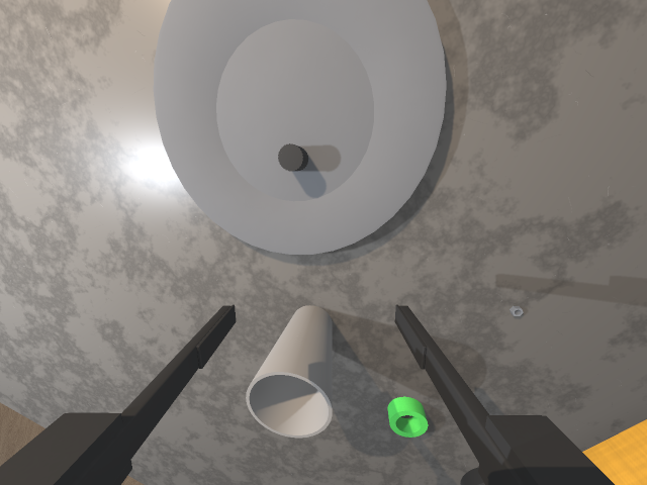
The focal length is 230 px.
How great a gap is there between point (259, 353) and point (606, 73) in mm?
449

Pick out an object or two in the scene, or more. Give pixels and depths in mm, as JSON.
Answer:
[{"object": "cap", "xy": [293, 158], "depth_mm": 205}, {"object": "plate", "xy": [305, 96], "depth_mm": 211}, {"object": "cup", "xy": [293, 395], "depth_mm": 230}, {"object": "nut", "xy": [517, 312], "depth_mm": 249}]

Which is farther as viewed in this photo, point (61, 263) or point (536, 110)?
point (61, 263)

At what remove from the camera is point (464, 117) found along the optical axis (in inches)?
7.99

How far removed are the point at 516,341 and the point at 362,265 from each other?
197 mm

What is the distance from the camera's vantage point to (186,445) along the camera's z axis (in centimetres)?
41.0

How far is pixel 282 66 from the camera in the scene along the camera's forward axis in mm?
206

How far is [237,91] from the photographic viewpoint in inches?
8.58

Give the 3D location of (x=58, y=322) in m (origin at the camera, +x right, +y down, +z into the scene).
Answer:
(-0.416, 0.126, 0.358)

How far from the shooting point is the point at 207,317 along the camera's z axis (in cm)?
31.3

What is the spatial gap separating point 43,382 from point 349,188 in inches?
25.14

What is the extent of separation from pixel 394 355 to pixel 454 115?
0.892ft

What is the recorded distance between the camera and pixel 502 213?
22.2 cm

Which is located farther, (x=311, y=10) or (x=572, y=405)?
(x=572, y=405)

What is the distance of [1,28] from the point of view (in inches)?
9.20

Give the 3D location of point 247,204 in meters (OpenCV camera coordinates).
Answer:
(-0.082, -0.041, 0.245)

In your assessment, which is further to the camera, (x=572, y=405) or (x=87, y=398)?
(x=87, y=398)

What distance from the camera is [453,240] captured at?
0.237 meters
